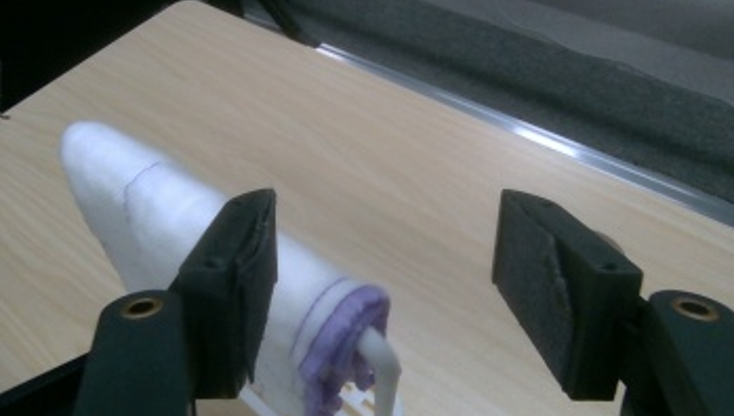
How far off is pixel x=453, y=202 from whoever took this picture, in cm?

Around 38.2cm.

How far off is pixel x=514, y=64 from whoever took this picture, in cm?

Around 143.4cm.

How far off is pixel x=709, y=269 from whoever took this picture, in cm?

Around 34.7cm.

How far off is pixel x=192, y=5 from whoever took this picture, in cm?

Around 55.4cm.

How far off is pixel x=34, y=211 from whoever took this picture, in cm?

Around 38.4cm.

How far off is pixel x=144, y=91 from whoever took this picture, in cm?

Around 46.6cm.

